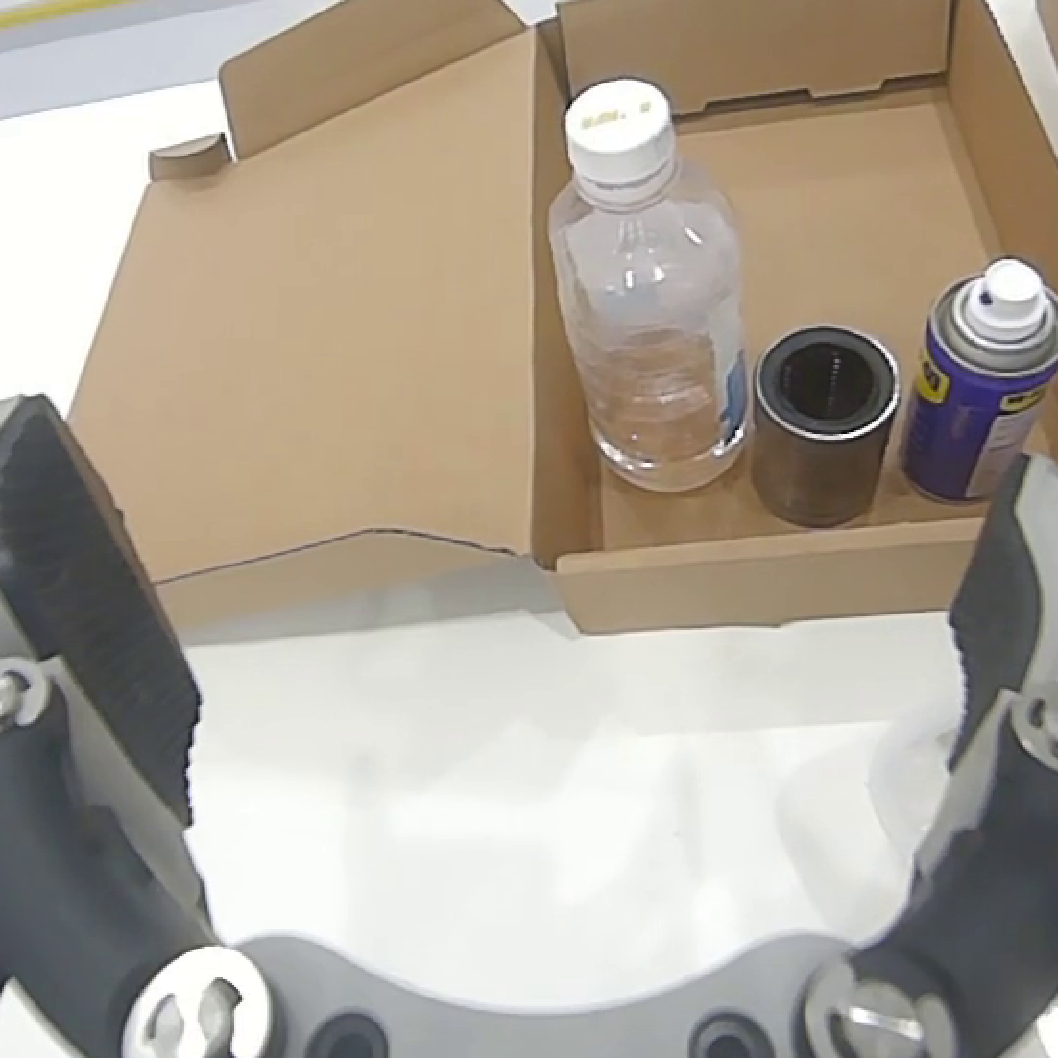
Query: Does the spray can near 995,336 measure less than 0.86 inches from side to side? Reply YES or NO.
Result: NO.
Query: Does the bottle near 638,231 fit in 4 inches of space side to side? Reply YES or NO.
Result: YES.
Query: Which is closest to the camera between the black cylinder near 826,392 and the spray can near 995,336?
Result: Pretty sure it's the spray can.
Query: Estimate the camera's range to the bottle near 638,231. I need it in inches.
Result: Approximately 11.6 inches.
